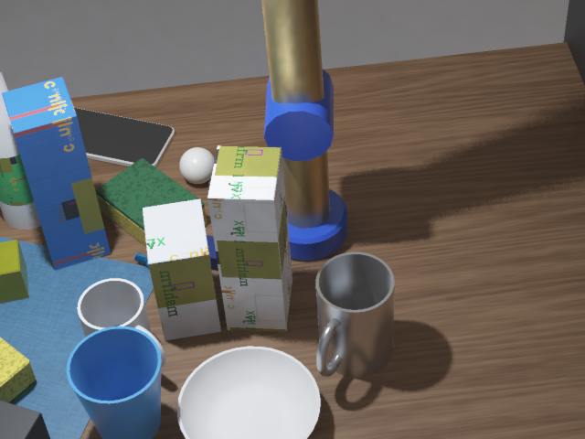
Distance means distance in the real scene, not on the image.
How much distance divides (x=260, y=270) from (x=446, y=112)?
407 mm

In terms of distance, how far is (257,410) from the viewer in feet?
4.035

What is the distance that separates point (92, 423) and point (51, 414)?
0.044 metres

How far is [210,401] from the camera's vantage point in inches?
48.60

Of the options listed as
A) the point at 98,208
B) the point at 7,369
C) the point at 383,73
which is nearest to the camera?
the point at 7,369

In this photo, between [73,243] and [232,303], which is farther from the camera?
[73,243]

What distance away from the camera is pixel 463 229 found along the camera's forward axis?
4.542 feet

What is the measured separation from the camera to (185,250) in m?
1.218

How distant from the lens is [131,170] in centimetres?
142.5

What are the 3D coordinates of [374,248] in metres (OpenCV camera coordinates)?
(0.091, 0.032, 1.372)

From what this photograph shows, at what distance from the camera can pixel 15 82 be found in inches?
100.83

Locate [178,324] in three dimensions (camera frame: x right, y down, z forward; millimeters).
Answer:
(-118, 109, 1283)

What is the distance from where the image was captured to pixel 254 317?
128.4 cm

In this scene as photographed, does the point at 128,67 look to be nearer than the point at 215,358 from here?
No

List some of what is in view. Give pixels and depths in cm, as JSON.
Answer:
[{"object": "mug", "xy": [355, 330], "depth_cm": 119.8}, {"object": "phone", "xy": [122, 138], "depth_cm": 150.4}]

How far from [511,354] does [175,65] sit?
4.799ft

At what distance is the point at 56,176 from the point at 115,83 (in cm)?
129.1

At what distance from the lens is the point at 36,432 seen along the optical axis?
1160 mm
